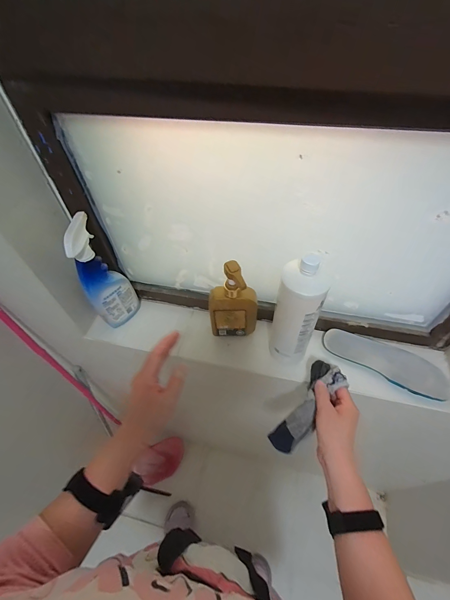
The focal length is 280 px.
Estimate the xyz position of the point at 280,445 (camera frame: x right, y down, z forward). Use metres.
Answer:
(0.095, 0.248, 0.477)

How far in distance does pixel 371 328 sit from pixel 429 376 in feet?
0.436

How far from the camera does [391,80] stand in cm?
39.0

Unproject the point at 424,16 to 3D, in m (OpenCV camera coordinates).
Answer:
(0.241, -0.342, 0.339)

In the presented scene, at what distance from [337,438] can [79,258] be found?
1.676ft

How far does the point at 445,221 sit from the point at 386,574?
45.4 cm

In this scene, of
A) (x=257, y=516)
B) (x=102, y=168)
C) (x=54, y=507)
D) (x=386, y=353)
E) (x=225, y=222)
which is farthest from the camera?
(x=257, y=516)

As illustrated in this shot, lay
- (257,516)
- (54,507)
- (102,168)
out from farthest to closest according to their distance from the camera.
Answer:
(257,516)
(102,168)
(54,507)

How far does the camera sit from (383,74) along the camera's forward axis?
38.9 cm

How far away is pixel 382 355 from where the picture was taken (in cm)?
58.4

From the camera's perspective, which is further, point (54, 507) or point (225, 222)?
point (225, 222)

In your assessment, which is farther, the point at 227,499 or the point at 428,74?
the point at 227,499

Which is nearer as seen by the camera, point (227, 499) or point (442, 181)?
point (442, 181)

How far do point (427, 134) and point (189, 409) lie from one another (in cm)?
129.6

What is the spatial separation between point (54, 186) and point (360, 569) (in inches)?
28.24

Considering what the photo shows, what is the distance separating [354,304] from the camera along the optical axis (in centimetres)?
55.9

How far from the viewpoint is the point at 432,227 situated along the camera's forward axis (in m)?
0.410

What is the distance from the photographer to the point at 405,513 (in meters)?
1.236

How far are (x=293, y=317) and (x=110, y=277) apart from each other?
1.179 feet

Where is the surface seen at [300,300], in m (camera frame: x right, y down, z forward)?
(0.112, 0.001, 0.418)

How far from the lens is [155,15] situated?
299 mm

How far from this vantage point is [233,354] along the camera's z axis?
24.03 inches

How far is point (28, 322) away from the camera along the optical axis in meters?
0.697
